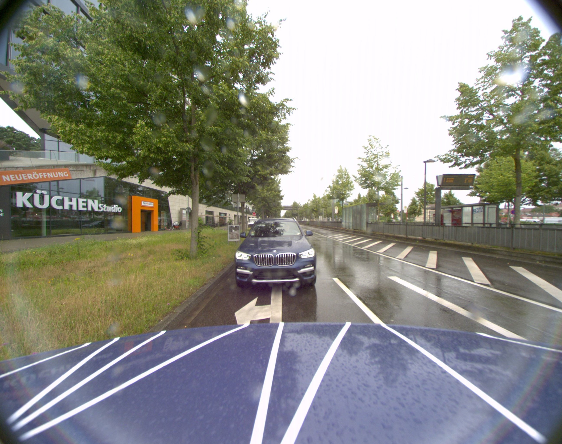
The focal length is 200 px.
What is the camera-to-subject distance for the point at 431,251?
9573mm

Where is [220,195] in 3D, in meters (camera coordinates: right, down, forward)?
(-5.10, -2.40, 16.35)

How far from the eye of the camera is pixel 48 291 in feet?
13.0

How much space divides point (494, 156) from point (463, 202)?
116 feet

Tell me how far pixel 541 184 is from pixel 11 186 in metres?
48.6

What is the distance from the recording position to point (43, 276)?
4866mm

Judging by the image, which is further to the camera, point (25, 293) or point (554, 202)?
point (554, 202)

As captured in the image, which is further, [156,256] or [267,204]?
[267,204]

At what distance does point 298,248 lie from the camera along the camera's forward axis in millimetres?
4523

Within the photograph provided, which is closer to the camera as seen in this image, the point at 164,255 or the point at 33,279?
the point at 33,279

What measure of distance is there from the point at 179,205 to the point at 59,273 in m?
28.6

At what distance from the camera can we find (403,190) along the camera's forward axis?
1262 inches

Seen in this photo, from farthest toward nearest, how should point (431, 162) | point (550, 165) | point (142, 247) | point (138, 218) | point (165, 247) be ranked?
point (550, 165) > point (138, 218) > point (431, 162) > point (165, 247) > point (142, 247)

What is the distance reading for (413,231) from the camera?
11941 millimetres

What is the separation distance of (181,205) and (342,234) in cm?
2551

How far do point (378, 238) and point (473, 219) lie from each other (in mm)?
14552

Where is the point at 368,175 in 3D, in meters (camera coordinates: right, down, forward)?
(7.10, -4.04, 16.21)

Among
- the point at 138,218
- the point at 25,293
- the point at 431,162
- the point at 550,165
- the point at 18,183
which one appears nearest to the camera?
the point at 25,293

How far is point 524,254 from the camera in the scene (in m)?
6.78

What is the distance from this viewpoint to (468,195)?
30.7 metres

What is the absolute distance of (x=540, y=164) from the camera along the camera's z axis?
24202mm

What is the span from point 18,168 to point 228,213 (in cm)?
4892

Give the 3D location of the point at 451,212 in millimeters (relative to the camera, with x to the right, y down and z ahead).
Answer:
(20119, -1406, 23468)
